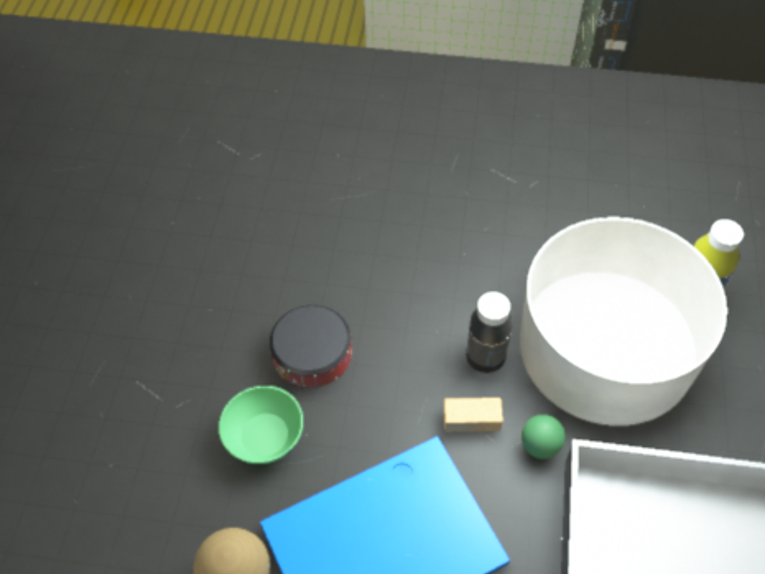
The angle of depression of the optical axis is 56 deg.
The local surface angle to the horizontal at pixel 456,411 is 0 deg.
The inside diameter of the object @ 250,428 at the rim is 7.9 cm.
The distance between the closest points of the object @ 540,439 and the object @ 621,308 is 2.6 cm.
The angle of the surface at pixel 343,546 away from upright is 90 deg.
